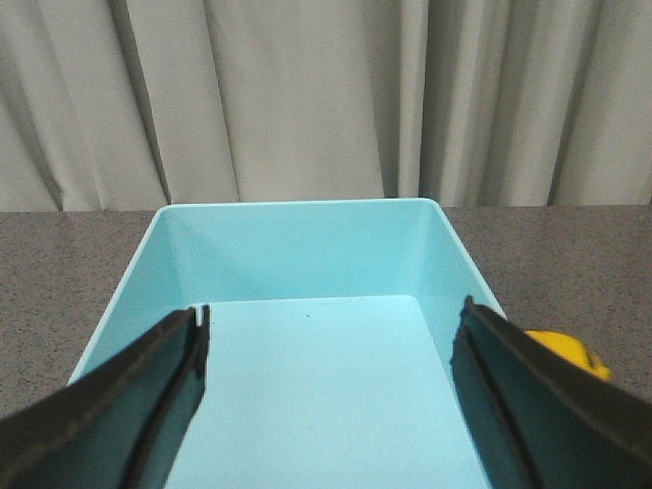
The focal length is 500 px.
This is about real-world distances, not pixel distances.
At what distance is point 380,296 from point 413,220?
8.4 cm

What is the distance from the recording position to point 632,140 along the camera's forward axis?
62.2cm

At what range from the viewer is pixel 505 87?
2.076 ft

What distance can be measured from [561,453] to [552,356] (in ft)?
0.053

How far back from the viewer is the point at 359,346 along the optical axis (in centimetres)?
41.7

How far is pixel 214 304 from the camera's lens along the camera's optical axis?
0.466m

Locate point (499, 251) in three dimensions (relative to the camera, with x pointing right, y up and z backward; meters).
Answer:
(0.192, -0.032, -0.557)

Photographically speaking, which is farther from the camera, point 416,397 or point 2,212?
point 2,212

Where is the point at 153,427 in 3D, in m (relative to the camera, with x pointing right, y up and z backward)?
(-0.030, -0.036, -0.088)

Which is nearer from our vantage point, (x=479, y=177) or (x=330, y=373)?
(x=330, y=373)

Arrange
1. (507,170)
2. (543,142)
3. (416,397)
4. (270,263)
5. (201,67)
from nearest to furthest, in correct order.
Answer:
(416,397), (270,263), (201,67), (543,142), (507,170)

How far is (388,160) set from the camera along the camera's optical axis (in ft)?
2.115

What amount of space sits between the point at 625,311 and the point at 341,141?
344 millimetres

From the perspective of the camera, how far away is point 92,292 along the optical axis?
49.1cm

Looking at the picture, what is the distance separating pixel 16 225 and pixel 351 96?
0.432m

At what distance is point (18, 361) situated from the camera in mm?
410

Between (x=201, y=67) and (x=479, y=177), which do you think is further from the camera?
(x=479, y=177)

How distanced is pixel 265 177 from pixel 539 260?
33.7 centimetres

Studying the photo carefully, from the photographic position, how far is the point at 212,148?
59.6 cm

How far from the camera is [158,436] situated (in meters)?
0.088

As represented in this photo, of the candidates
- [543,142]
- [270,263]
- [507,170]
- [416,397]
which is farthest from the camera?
[507,170]

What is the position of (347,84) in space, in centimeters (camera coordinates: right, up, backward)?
(2.4, 15.8, -57.3)

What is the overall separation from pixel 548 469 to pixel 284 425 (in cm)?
29.9
